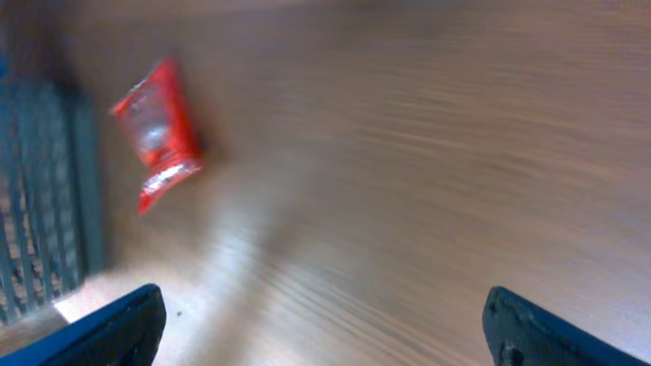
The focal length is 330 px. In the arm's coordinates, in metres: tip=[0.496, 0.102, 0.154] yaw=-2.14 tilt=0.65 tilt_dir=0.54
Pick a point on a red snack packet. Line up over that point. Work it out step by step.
Red snack packet: pixel (150, 113)
Where the gripper would land: (455, 202)
Gap right in the image ≈ -0.327 m
Gap up in the image ≈ 0.067 m
Image right, in the arm's axes = (cos(yaw), sin(yaw)) = (cos(-2.14), sin(-2.14)) = (-0.539, -0.842)
Image up, in the arm's axes = (-sin(yaw), cos(yaw)) = (0.842, -0.539)
Move = gap right × image right + gap up × image up = -0.327 × (-0.539, -0.842) + 0.067 × (0.842, -0.539) = (0.233, 0.239) m
Target = tip + move = (0.496, 0.102) + (0.233, 0.239) = (0.729, 0.341) m
Distance to move = √(0.233² + 0.239²) = 0.334 m
Lined up before the move (within 0.02 m)? 0.334 ≥ 0.02, so no
